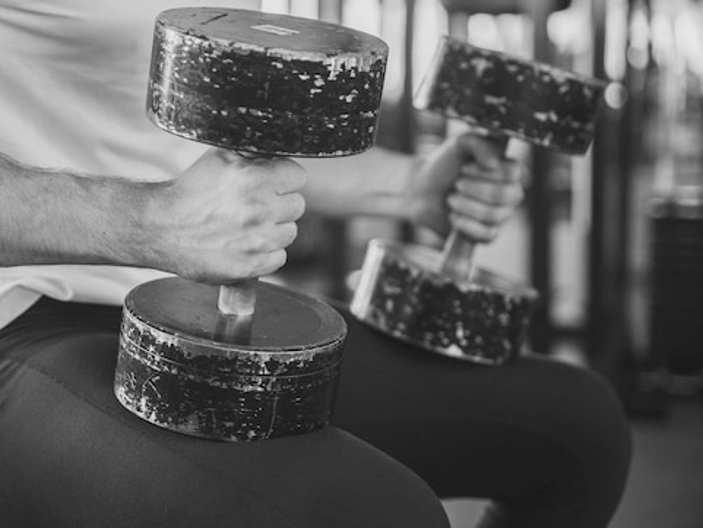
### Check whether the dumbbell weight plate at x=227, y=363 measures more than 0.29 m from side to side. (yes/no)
no

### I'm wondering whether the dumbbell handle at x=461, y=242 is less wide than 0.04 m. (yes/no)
yes

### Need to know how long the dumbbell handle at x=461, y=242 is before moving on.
0.14 m

